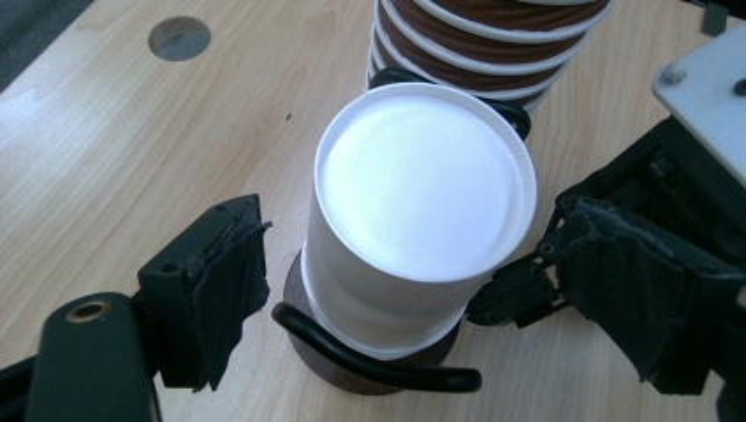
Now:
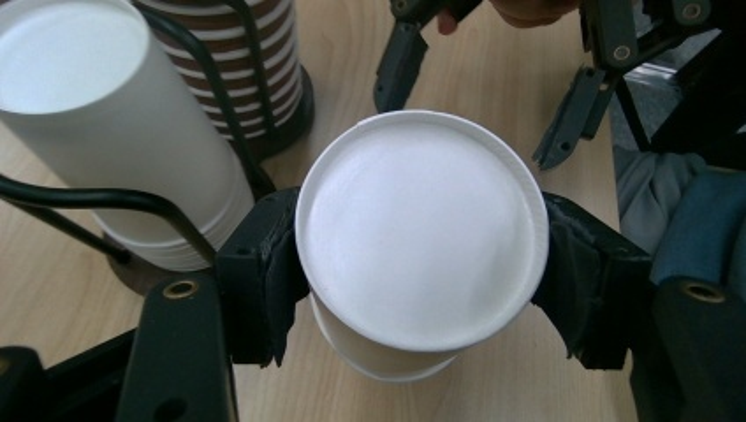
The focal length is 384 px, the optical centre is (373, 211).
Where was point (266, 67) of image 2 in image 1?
hidden
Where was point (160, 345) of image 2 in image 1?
on the gripper
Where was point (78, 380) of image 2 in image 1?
on the gripper
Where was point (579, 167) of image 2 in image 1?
out of view
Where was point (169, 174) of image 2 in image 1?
[441, 312]
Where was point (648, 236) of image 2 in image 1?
out of view
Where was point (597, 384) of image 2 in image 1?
out of view
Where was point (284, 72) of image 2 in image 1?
hidden
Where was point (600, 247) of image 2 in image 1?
on the gripper
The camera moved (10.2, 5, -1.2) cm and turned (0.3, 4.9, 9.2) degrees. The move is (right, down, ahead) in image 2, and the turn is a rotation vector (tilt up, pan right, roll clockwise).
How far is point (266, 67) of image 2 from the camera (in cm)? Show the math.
Same point in image 1: hidden, so can't triangulate
Depth by eye ≈ 22.0 cm
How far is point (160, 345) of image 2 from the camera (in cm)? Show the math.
Same point in image 1: it moves with the camera, so can't triangulate
Depth by eye ≈ 5.6 cm
